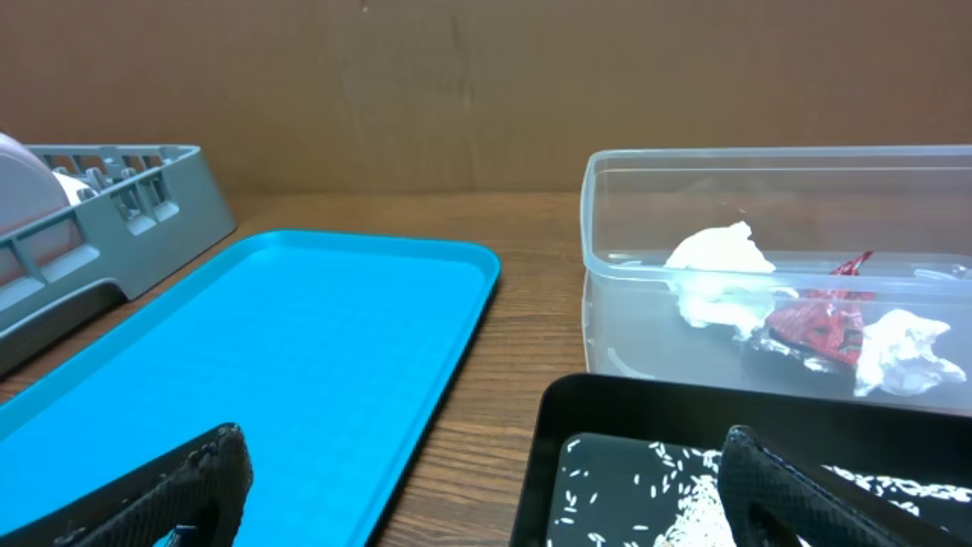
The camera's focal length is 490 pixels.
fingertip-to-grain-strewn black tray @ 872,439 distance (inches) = 10.5
